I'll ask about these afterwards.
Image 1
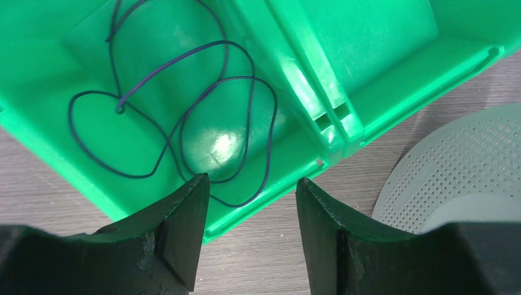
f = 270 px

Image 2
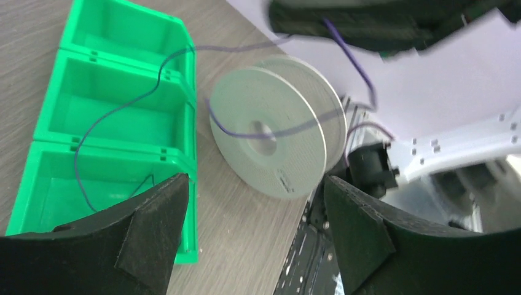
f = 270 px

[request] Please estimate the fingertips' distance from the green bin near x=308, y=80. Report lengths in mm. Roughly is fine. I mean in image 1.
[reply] 64 mm
